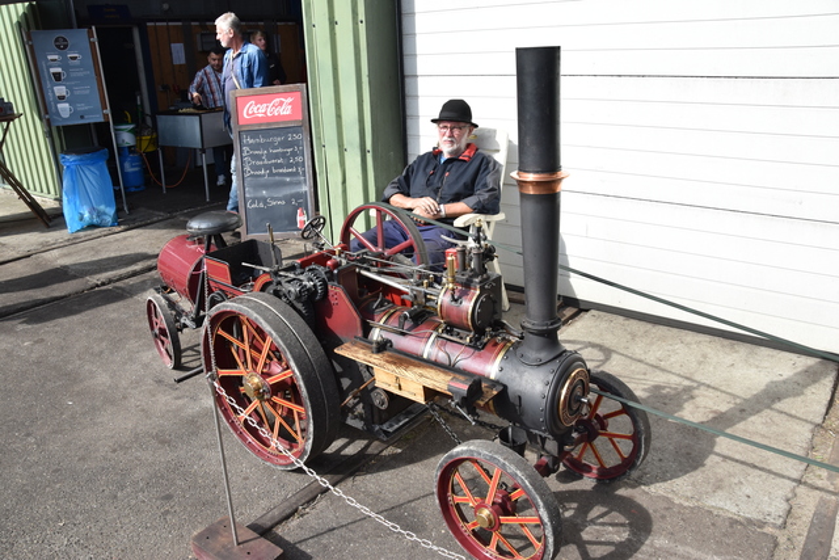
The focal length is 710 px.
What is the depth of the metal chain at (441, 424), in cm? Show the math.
Edge pixels: (428, 403), (458, 444)
Real span ≈ 24.8 cm
Span in the image = √((458 − 428)² + (444 − 403)²) = 51 px
Distance = focal length × real span / span in the image = 710 × 24.8 / 51 = 345.3 cm
